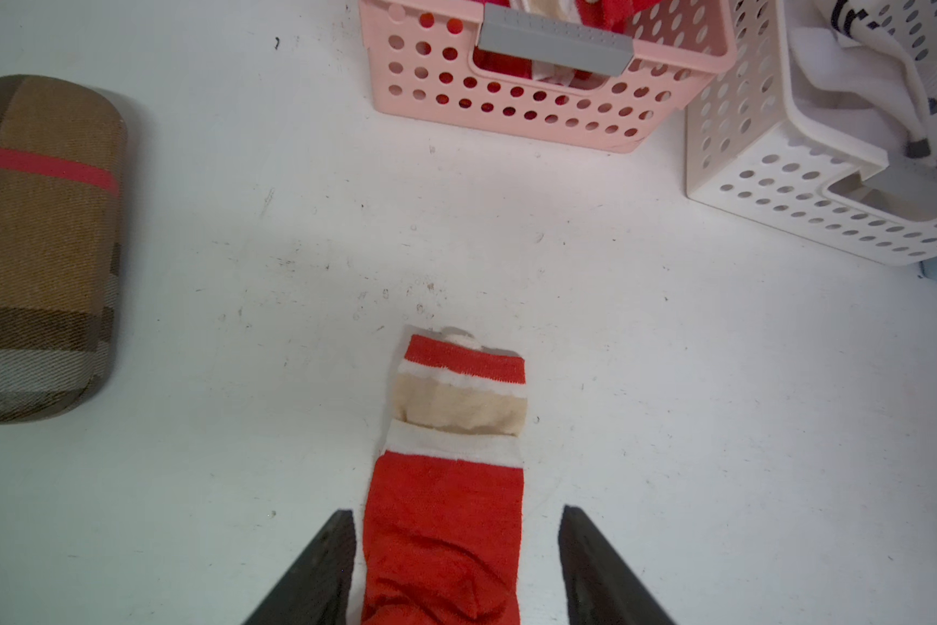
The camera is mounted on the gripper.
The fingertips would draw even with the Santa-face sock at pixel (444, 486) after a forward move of 7.3 cm.
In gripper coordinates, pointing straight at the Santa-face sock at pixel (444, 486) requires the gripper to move down.
